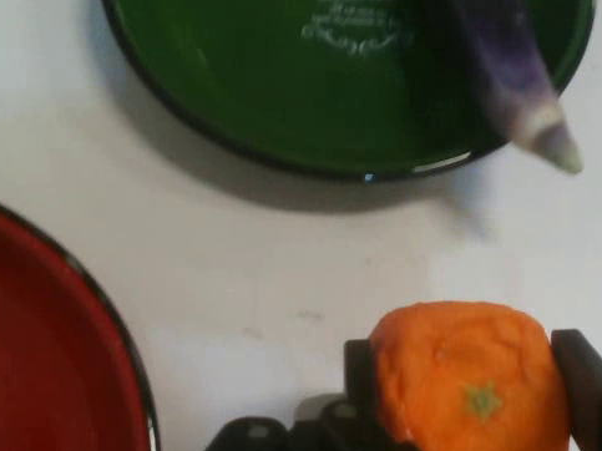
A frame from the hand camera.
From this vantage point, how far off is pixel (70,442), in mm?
Around 283 mm.
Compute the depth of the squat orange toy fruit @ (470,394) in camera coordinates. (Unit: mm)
159 mm or so.
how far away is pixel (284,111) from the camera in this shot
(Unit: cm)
About 34.1 cm from the camera.
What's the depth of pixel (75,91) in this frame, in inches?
Roughly 13.5 in from the viewpoint.
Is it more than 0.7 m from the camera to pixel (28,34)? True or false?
false
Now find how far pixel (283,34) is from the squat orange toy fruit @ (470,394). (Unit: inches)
That's roughly 9.4 in.
